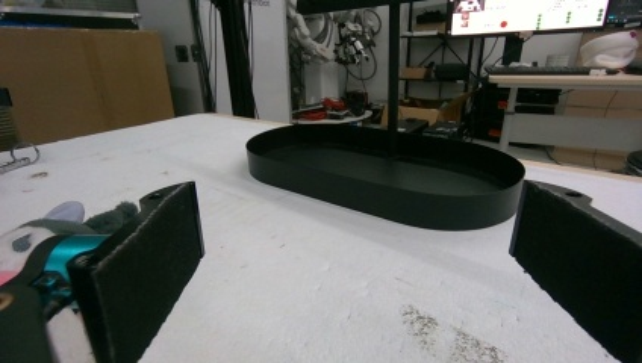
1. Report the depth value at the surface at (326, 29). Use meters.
roughly 2.88 m
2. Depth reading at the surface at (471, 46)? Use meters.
roughly 2.69 m
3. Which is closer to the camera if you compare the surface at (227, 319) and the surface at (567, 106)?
the surface at (227, 319)
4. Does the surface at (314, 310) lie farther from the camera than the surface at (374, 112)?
no
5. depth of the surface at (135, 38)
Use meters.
roughly 1.81 m
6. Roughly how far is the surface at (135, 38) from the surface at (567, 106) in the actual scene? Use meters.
roughly 2.36 m
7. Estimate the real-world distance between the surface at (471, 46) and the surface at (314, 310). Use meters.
roughly 3.03 m
